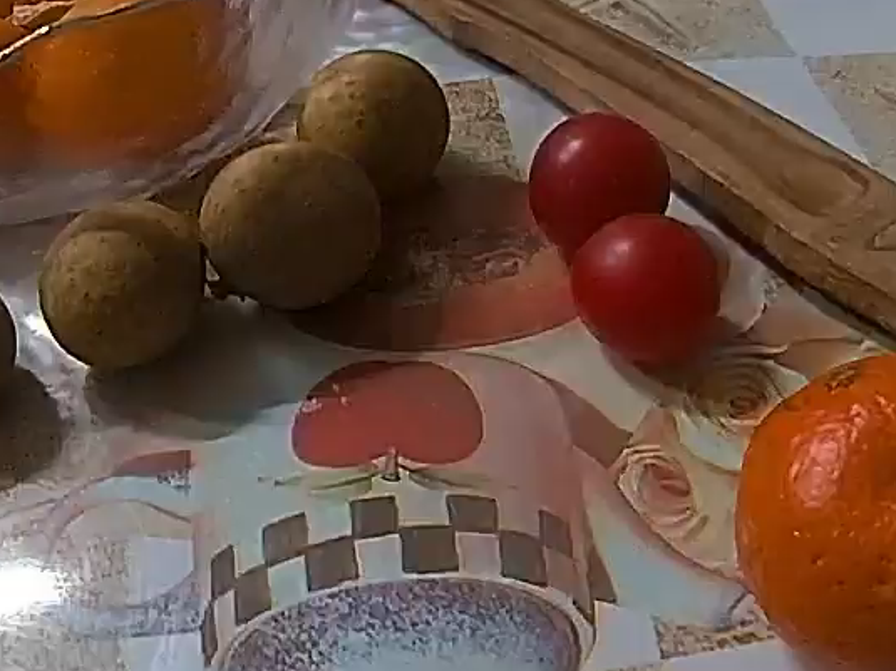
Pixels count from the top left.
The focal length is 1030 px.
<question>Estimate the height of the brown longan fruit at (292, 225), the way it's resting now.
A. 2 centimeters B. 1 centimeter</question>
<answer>A. 2 centimeters</answer>
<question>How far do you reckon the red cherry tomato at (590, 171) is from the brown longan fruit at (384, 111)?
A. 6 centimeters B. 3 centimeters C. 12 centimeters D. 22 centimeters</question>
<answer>B. 3 centimeters</answer>
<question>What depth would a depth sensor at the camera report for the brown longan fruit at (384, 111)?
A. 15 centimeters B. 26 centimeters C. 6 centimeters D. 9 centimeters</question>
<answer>A. 15 centimeters</answer>
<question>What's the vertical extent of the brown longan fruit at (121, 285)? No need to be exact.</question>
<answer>2 centimeters</answer>
